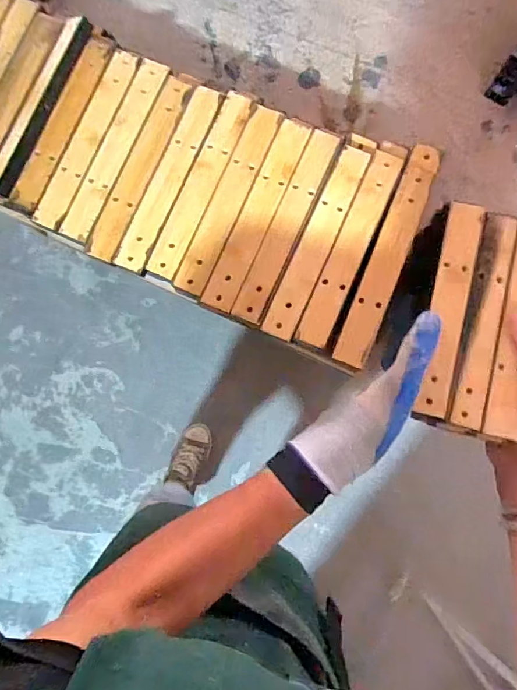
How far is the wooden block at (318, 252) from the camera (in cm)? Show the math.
Endpoints: (358, 149), (274, 336)
True size ≈ 17.8 cm
Apparent size = √((358 − 274)² + (336 − 149)²) = 205 px
Focal length ≈ 450 px
Depth = focal length × true size / apparent size = 450 × 17.8 / 205 = 39.1 cm
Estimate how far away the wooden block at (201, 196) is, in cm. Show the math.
Endpoints: (242, 95), (157, 276)
True size ≈ 17.9 cm
Apparent size = √((242 − 157)² + (276 − 95)²) = 200 px
Depth = focal length × true size / apparent size = 450 × 17.9 / 200 = 40.3 cm
